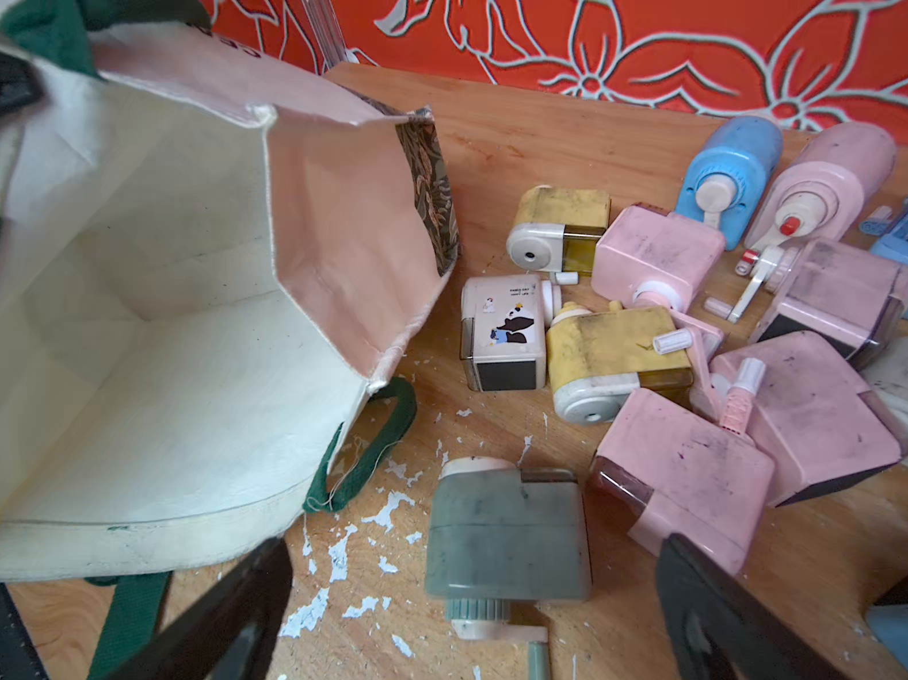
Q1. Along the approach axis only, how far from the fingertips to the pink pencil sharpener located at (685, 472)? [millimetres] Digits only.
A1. 89

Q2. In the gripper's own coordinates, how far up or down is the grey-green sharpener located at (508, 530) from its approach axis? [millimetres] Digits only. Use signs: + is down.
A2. +81

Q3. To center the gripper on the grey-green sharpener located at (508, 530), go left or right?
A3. right

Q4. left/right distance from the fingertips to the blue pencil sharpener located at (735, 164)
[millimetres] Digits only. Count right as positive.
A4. +191

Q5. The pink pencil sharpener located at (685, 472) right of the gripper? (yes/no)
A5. yes

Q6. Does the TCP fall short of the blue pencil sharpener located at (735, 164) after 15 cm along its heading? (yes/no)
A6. yes

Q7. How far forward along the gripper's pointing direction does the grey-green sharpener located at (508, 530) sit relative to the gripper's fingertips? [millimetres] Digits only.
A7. 72

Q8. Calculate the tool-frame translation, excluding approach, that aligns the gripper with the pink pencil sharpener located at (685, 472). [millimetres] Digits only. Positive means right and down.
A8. (+107, +60)

